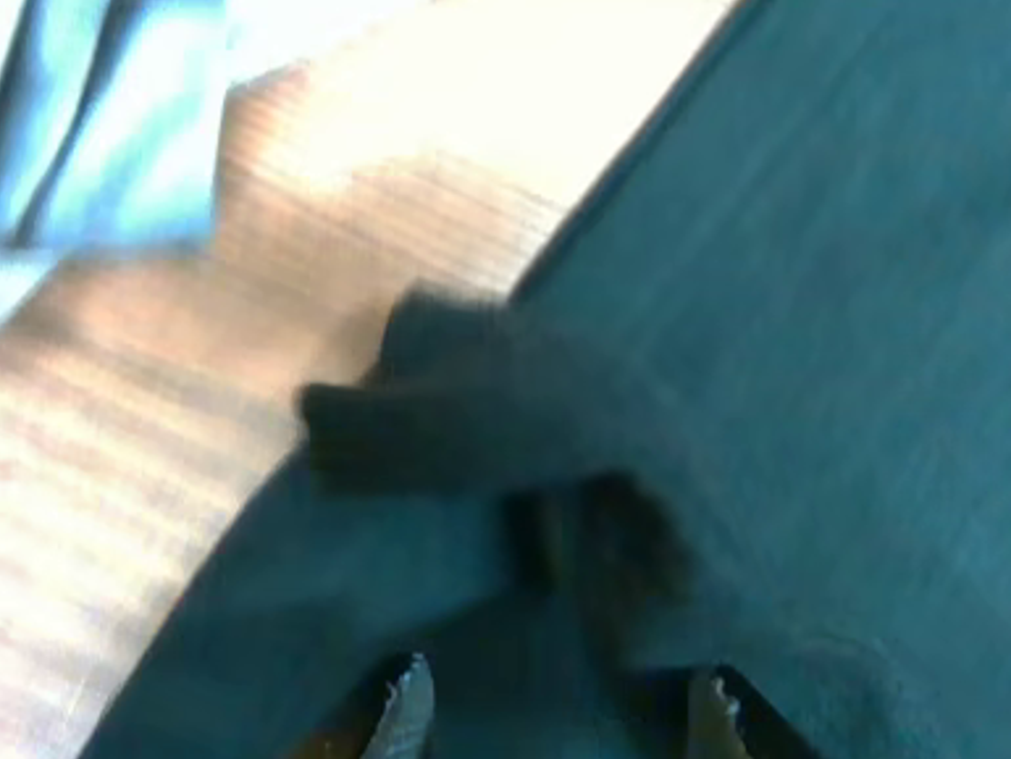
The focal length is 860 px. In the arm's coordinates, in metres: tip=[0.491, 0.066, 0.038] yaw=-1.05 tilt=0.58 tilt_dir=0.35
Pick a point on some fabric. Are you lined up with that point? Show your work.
Fabric: at (920, 395)
Going straight down, the gripper lands at: (530, 637)
Offset right in the picture ≈ 0.069 m
Offset up in the picture ≈ 0.041 m
Picture right, in the arm's axes = (cos(yaw), sin(yaw)) = (cos(-1.05), sin(-1.05)) = (0.498, -0.867)
Picture up, in the arm's axes = (-sin(yaw), cos(yaw)) = (0.867, 0.498)
Move = offset right × picture right + offset up × picture up = 0.069 × (0.498, -0.867) + 0.041 × (0.867, 0.498) = (0.070, -0.039) m
New position = tip + move = (0.491, 0.066) + (0.070, -0.039) = (0.561, 0.027) m
Distance to move = √(0.070² + (-0.039)²) = 0.080 m
Lined up (within 0.02 m)? 0.080 ≥ 0.02, so no
